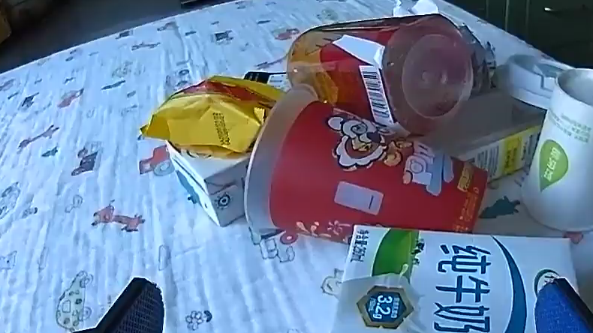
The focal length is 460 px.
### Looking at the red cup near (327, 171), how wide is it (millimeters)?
64 millimeters

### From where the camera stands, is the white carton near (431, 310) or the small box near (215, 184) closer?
the white carton

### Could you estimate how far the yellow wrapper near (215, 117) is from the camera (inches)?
10.7 inches

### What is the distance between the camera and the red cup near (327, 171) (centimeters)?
23.0 centimeters

